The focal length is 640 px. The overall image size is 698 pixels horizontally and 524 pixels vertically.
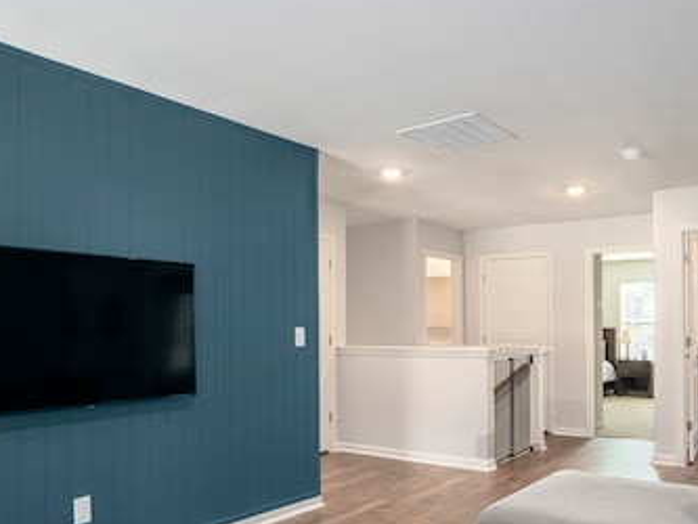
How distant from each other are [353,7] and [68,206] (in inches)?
64.1

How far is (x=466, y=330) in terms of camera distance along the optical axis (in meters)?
7.90

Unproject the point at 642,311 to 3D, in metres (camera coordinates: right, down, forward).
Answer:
(5.20, 0.89, 10.94)

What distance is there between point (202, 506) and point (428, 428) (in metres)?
2.58

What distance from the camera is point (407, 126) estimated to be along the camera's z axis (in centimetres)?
398

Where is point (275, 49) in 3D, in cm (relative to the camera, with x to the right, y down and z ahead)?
(-32, -93, 294)

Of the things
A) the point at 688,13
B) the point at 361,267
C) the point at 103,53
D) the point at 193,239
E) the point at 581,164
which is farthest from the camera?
the point at 361,267

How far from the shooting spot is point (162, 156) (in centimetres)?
355

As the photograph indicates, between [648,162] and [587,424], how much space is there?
3337 mm

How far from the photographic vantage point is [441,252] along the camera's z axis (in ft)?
25.0

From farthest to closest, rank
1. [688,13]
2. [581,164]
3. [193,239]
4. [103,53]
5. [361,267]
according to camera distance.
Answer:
[361,267]
[581,164]
[193,239]
[103,53]
[688,13]

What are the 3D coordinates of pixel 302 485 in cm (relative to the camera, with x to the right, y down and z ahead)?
(-30, 150, 413)

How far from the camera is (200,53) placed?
3.01 meters

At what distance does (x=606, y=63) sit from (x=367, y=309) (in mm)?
4805

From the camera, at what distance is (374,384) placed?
5956 mm

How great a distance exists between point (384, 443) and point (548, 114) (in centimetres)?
343

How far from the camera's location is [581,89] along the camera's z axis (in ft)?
11.0

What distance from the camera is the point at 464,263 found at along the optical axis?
8057mm

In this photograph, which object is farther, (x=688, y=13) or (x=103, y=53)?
(x=103, y=53)

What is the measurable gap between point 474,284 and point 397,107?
4637mm

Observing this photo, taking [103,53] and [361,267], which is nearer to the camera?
[103,53]

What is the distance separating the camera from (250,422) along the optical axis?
3.84m

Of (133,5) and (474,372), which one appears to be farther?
(474,372)
